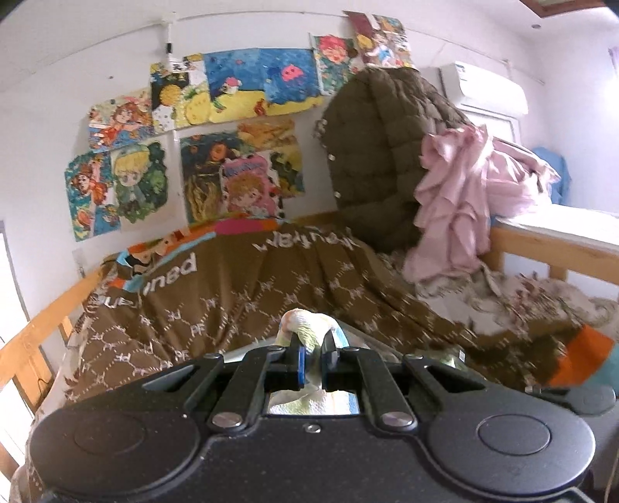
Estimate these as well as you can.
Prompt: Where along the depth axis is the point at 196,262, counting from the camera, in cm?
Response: 76.4 cm.

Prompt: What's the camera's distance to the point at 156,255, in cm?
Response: Roughly 90.5 cm from the viewpoint.

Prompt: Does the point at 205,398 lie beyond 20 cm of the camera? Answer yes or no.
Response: No.

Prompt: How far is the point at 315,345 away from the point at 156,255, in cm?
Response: Roughly 95.4 cm in a straight line.

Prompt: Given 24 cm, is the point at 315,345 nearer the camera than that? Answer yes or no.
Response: Yes.

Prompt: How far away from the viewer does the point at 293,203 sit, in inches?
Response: Close to 49.9 in.

